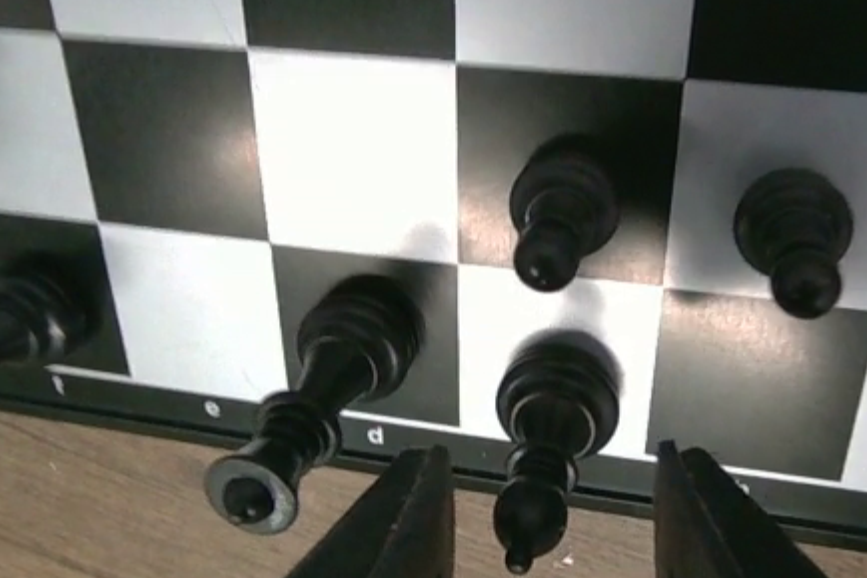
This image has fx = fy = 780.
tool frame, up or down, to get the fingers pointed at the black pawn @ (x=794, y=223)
The gripper should go up.
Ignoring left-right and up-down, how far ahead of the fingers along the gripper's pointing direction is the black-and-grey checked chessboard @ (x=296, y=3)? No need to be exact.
4 centimeters forward.
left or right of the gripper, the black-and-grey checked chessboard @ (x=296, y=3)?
left
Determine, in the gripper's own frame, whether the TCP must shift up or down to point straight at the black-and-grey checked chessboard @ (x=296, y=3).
Shift up.
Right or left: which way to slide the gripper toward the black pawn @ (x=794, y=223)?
I'm going with right.
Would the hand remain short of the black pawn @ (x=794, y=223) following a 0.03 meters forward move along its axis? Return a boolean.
False
